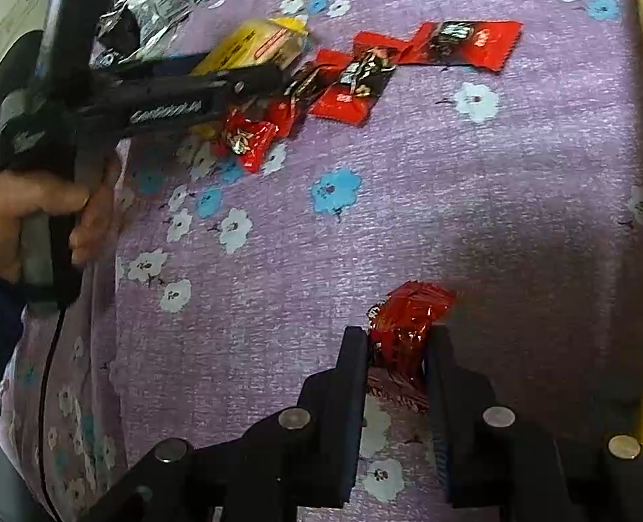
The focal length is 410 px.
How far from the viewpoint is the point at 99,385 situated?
257 mm

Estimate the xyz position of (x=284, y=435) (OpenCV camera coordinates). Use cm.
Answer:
(-0.8, 3.5, 7.7)

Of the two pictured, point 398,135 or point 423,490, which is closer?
point 423,490

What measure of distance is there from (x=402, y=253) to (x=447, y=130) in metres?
0.064

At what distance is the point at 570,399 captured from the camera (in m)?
0.121

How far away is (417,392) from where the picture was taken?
0.112 m

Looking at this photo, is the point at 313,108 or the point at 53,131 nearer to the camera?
the point at 53,131

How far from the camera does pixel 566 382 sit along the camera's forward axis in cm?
12.4

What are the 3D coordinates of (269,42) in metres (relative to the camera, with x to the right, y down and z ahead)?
(-0.038, -0.137, 0.233)

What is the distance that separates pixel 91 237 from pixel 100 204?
2.0 cm

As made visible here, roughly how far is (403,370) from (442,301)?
0.077ft

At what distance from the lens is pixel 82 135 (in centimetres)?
15.9

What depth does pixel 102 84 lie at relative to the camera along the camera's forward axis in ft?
0.560

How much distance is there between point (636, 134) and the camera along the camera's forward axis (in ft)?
0.433

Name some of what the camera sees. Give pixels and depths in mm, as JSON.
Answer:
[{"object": "small red foil candy", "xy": [408, 322], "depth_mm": 115}, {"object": "scattered red candy wrappers", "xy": [396, 54], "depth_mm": 202}]

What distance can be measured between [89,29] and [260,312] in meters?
0.162

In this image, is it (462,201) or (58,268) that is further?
(58,268)

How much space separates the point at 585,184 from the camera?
0.459 feet
